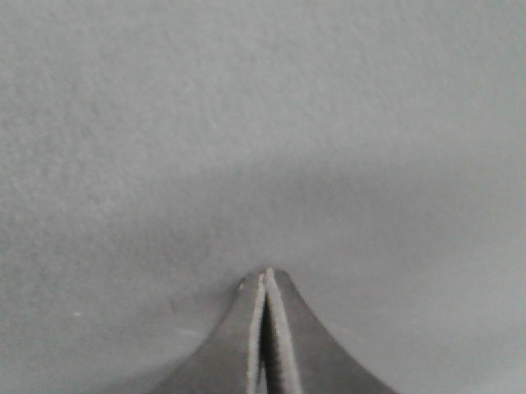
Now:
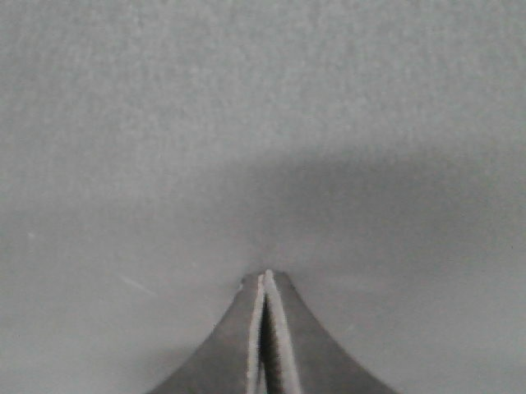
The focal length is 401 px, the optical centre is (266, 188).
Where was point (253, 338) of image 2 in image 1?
on the gripper
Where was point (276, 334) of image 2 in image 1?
on the gripper
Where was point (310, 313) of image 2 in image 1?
on the gripper
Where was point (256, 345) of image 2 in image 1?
on the gripper
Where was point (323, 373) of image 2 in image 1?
on the gripper
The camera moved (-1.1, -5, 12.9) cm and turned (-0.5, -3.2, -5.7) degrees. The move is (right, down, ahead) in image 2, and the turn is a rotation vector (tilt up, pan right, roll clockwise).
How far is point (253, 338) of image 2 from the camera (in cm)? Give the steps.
Same point in image 1: it moves with the camera, so can't triangulate
Depth by eye ≈ 7.9 cm
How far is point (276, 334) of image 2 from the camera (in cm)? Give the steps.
Same point in image 1: it moves with the camera, so can't triangulate
Depth by eye ≈ 8.3 cm
